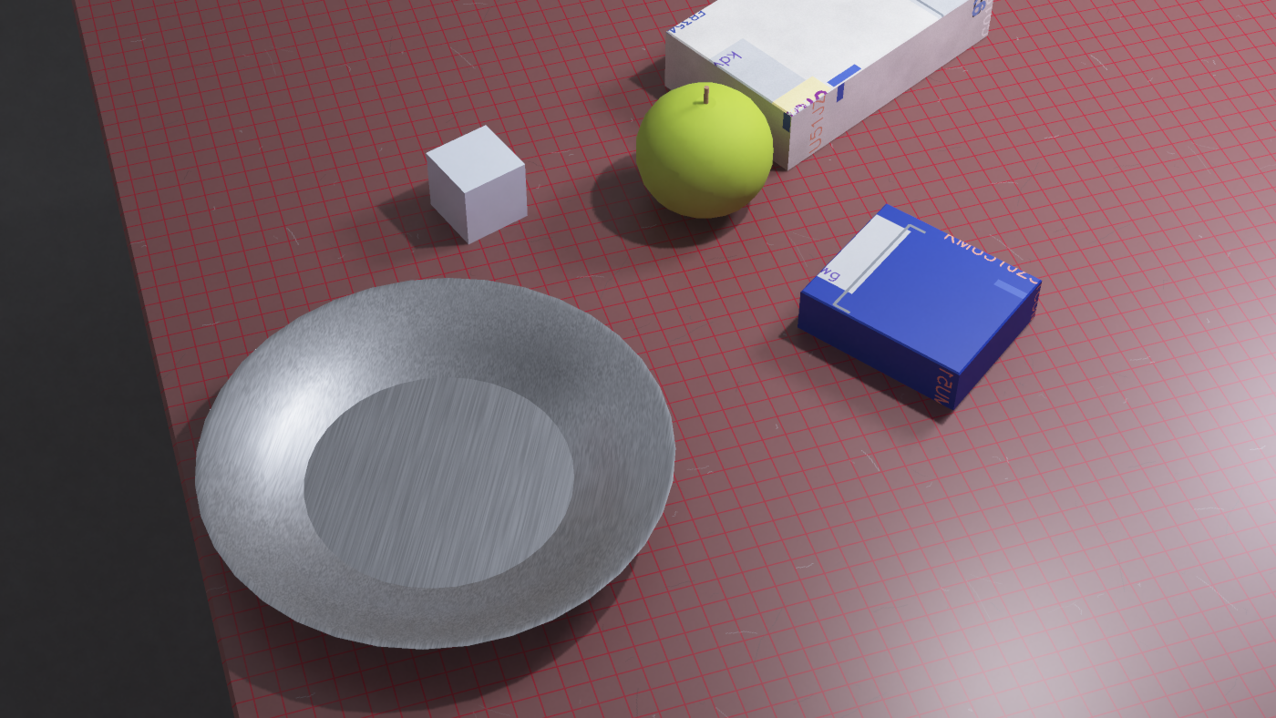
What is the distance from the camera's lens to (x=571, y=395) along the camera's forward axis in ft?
3.384

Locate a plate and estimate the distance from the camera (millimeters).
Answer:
(435, 463), 1010 millimeters

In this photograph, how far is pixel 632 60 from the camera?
47.61 inches

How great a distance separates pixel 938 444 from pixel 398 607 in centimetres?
26.7

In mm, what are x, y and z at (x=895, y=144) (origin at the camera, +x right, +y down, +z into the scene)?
(138, -115, 1164)

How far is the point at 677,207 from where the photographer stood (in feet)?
3.607

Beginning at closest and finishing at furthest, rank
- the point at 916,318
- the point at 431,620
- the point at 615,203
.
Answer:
the point at 431,620 < the point at 916,318 < the point at 615,203

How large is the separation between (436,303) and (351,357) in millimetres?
49

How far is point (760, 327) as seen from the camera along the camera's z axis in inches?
42.27

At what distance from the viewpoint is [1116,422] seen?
1.033 meters

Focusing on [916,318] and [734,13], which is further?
[734,13]

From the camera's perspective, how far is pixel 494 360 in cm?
104.8

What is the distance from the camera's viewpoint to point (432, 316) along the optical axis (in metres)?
1.055

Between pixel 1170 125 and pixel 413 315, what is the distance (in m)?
0.429

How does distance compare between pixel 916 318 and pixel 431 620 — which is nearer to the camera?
pixel 431 620

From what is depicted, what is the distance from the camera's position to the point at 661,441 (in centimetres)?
99.4

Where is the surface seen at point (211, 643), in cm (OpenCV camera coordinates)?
(-34.4, 23.0, 174.6)

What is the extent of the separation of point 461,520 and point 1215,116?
48.5 centimetres
